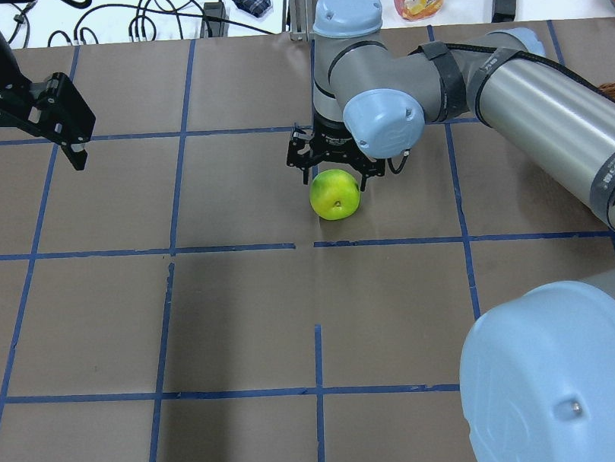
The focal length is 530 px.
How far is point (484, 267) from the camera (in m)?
0.853
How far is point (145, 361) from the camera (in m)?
0.820
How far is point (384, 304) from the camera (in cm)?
83.5
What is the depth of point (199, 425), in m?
0.773
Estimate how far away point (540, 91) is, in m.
0.471
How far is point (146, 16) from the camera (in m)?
1.177
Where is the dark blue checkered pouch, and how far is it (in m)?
(253, 4), 1.207 m
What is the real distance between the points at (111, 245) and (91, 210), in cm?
8.6
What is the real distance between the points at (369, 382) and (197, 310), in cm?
29.1
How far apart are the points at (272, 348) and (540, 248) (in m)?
0.461
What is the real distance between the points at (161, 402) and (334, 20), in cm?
57.7
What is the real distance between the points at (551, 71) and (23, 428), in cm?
82.9
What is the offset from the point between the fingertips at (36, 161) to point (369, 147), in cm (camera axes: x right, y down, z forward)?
33.3, -2.2, 3.8
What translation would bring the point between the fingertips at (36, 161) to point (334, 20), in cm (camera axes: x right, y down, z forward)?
29.6, -16.1, 5.0
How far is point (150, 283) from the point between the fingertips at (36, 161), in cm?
37.4
